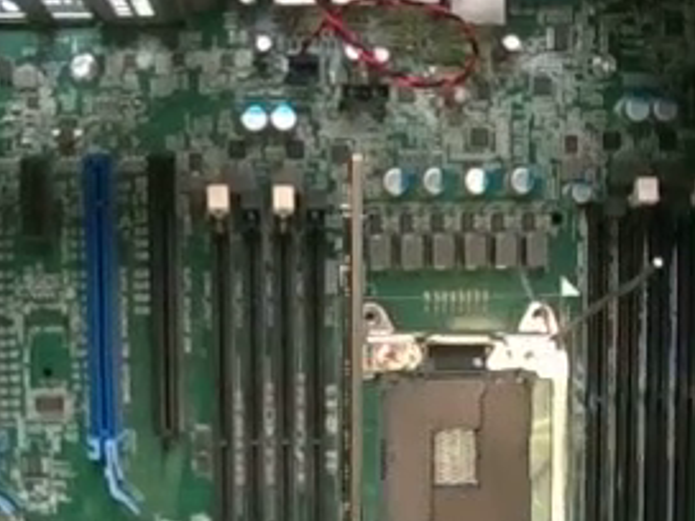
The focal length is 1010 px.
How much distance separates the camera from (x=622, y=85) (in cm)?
34.4

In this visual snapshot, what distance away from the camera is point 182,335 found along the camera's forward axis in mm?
330

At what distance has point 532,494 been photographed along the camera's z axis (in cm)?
34.3

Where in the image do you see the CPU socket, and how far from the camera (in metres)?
(458,458), 0.340 metres

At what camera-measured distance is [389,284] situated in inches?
13.30

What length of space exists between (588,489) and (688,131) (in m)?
0.125

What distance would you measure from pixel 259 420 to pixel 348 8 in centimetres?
13.8

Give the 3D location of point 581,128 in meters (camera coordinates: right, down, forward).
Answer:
(0.077, -0.043, 0.343)

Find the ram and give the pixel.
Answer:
(353,399)

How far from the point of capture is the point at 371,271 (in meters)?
0.337

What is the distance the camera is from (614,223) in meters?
0.341

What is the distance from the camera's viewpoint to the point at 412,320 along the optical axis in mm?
339

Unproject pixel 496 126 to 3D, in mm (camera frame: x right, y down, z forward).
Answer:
(49, -44, 340)

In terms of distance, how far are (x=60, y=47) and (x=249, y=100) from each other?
6.4 cm

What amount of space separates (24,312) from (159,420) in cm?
5.7

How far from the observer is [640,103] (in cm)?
33.6
